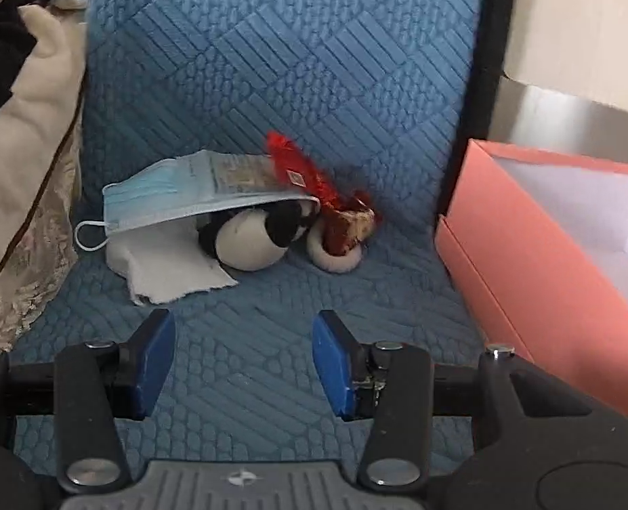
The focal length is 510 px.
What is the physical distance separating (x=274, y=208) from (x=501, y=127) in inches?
10.73

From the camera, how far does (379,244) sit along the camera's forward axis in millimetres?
490

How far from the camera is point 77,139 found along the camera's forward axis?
38.9cm

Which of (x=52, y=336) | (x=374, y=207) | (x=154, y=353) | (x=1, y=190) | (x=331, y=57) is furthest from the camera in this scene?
(x=374, y=207)

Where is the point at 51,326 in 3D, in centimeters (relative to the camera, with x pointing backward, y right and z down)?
(-32.0, -18.2, 5.4)

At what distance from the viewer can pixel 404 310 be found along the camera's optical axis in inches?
16.45

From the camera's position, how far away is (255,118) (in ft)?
1.491

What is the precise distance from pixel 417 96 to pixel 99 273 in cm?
32.1

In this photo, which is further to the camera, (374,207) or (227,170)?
(374,207)

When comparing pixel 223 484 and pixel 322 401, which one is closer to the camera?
pixel 223 484

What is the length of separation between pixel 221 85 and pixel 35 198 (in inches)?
7.66

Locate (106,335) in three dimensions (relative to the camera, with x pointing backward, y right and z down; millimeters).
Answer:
(-327, -141, 58)

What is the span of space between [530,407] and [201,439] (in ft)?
0.774

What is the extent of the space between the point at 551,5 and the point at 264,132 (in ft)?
1.050

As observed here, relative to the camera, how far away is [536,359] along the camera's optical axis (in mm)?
348

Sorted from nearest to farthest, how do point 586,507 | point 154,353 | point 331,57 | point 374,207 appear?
point 586,507 → point 154,353 → point 331,57 → point 374,207

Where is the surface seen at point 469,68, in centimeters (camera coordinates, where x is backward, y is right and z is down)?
(-43.5, 14.9, -16.9)

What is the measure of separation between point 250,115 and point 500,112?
266 millimetres

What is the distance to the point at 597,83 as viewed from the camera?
18.75 inches

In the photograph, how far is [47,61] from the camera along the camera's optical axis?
33.9 cm

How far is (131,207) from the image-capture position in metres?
0.392

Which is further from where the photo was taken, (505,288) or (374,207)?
(374,207)

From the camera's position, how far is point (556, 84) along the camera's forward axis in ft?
1.534
